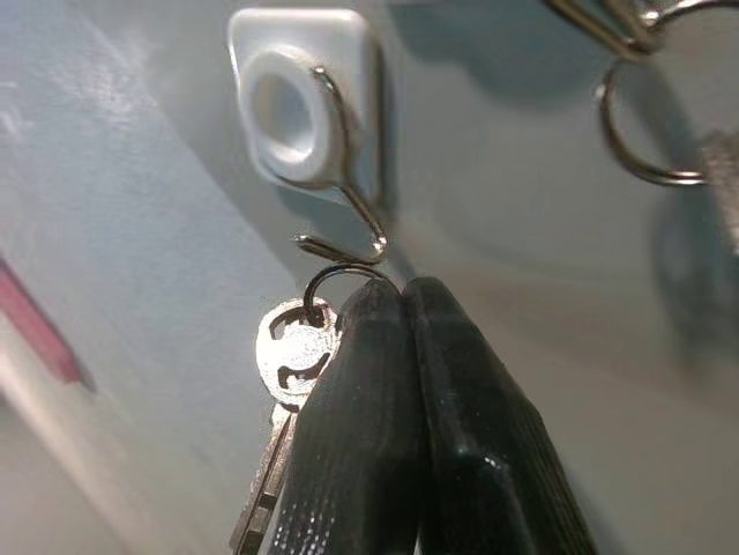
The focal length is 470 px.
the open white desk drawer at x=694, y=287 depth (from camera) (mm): Not in this picture
the keys at x=289, y=360 depth estimate (mm): 111
